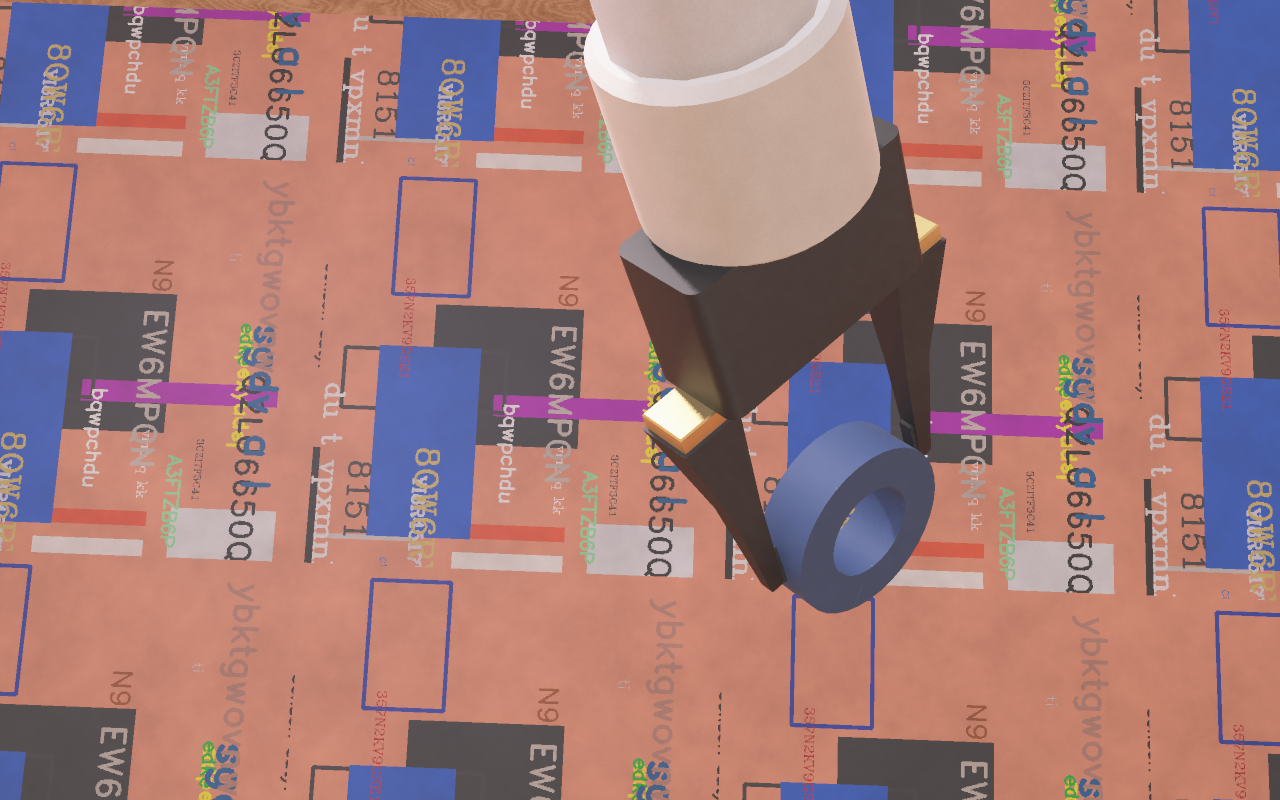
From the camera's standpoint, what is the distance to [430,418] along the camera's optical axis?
1387mm

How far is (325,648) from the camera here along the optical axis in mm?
1348

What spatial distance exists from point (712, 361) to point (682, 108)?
7.6cm

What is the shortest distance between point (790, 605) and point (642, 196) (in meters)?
1.007

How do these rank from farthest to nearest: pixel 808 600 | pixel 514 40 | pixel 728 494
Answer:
pixel 514 40
pixel 808 600
pixel 728 494

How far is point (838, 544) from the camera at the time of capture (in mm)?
515

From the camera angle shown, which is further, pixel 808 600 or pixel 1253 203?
pixel 1253 203

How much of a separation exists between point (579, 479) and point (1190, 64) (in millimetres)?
686

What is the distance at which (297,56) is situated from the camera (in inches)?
57.20

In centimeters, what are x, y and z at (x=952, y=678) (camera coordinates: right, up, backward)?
(26.9, -23.9, -134.4)

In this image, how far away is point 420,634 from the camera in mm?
1350

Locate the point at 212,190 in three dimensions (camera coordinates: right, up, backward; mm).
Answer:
(-390, 191, -1427)

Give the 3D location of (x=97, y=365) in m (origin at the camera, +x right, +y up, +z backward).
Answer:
(-0.484, 0.031, -1.395)

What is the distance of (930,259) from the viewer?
1.484 feet

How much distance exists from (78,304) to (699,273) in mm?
1143

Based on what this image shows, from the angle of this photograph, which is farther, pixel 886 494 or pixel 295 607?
pixel 295 607

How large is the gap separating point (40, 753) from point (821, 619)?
0.676 m

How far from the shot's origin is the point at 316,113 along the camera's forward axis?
1442mm

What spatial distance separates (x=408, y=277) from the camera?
4.633ft

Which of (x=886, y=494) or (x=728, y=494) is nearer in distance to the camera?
(x=728, y=494)

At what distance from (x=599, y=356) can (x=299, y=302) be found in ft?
0.901

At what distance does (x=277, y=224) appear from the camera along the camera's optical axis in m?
1.421

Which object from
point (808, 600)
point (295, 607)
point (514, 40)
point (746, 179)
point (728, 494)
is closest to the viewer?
point (746, 179)
